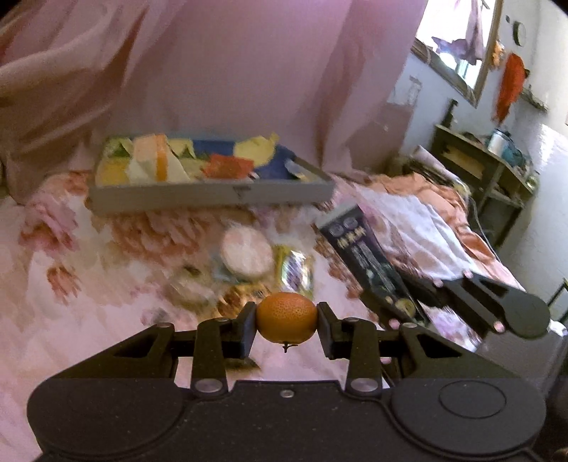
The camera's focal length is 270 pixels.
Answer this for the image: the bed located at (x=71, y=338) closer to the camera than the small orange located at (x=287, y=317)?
no
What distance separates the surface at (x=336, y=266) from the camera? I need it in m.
0.418 m
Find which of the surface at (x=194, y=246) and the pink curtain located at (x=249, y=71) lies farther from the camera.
the pink curtain located at (x=249, y=71)
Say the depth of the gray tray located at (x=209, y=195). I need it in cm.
30.4 cm
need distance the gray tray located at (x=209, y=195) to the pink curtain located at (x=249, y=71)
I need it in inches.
14.5 in
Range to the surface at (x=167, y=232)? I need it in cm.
31.9 cm
